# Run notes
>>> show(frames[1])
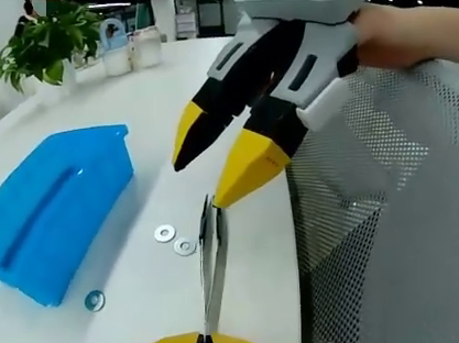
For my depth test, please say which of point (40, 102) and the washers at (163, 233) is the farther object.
Point (40, 102).

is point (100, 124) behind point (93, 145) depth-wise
Yes.

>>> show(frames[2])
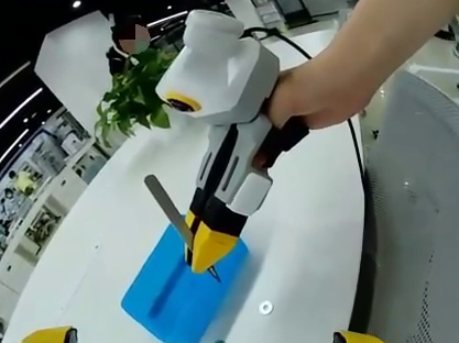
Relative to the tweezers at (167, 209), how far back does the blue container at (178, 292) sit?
Roughly 0.124 m.

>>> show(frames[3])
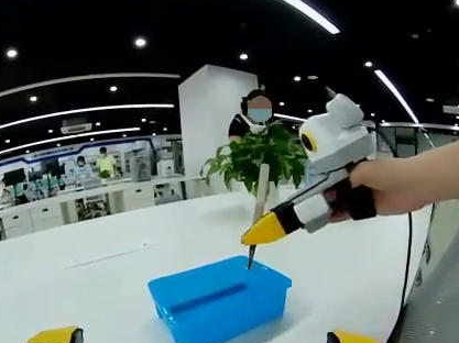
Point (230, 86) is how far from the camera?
Roughly 3.370 m.

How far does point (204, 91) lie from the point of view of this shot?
Roughly 3.295 m.

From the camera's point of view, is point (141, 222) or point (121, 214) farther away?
Point (121, 214).

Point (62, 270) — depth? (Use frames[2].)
Roughly 0.529 m.

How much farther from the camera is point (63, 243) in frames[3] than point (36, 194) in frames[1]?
0.419 m.

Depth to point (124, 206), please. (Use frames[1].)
Roughly 0.186 m.

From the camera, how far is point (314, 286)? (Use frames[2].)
Roughly 0.218 m.

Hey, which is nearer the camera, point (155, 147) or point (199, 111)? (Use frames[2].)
Point (199, 111).

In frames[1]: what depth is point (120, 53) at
Roughly 0.600 m.

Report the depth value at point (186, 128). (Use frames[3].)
Roughly 3.805 m.

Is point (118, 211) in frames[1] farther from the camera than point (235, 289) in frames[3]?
No.

